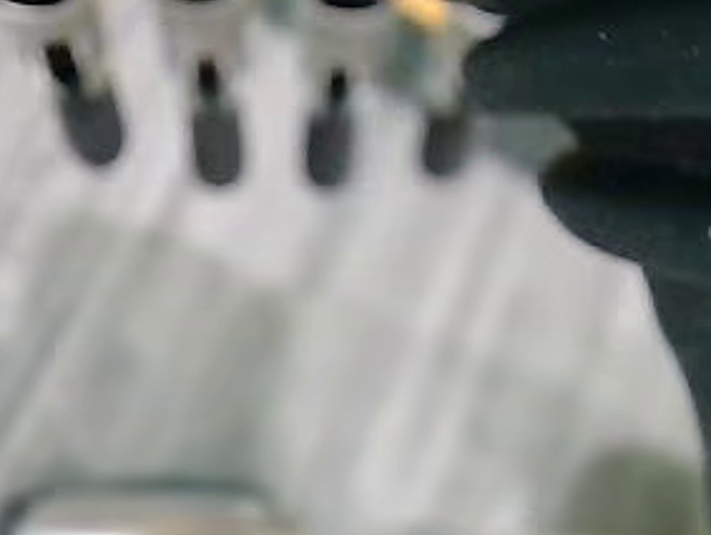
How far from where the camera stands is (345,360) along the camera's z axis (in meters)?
0.58

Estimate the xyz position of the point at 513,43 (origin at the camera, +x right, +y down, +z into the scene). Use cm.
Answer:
(1.3, -1.9, 7.0)

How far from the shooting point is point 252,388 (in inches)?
21.50

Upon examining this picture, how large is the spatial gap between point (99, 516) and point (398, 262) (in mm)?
296

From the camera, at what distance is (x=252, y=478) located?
0.53 metres

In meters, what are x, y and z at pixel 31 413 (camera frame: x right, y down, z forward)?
(-0.219, 0.099, 0.483)

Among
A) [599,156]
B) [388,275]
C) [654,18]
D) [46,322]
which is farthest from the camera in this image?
[388,275]

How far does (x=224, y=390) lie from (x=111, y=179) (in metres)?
0.17

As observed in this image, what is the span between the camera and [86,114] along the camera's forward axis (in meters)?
0.17

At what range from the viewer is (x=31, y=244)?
508 mm

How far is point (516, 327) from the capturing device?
64.0cm

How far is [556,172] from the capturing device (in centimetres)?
8.6

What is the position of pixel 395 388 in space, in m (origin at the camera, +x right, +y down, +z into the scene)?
(0.030, 0.094, 0.589)

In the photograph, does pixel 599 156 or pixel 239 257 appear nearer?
pixel 599 156

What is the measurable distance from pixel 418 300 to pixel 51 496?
0.31 m

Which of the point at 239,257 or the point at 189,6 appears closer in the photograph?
the point at 189,6

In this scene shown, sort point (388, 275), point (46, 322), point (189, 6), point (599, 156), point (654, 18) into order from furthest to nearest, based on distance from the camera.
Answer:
point (388, 275) > point (46, 322) > point (189, 6) > point (599, 156) > point (654, 18)

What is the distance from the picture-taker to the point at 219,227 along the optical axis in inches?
22.19

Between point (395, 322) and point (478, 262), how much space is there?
0.09m

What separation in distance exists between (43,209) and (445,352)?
12.75 inches

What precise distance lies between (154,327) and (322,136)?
0.37 metres

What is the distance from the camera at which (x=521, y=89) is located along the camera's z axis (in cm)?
7.1

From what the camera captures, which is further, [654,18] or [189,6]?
[189,6]
